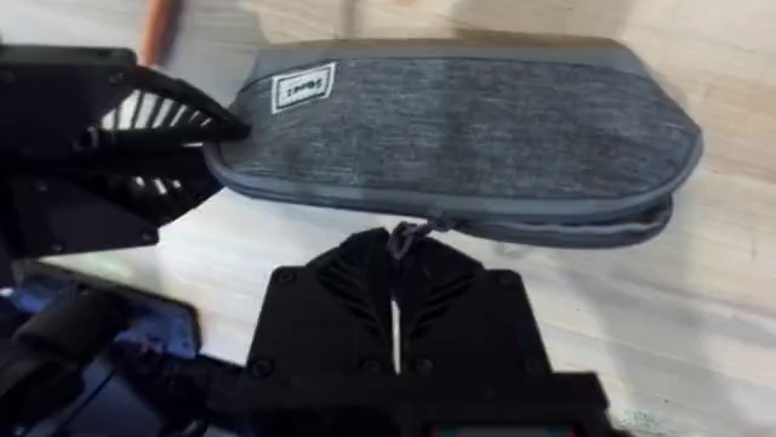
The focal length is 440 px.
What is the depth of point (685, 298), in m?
0.29
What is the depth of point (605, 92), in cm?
19.3
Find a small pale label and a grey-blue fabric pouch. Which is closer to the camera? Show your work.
Small pale label: pixel (300, 86), depth ≈ 22.2 cm
Grey-blue fabric pouch: pixel (521, 141), depth ≈ 18.5 cm
Depths: 18.5 < 22.2
Closer to the camera: grey-blue fabric pouch
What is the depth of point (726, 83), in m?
0.22
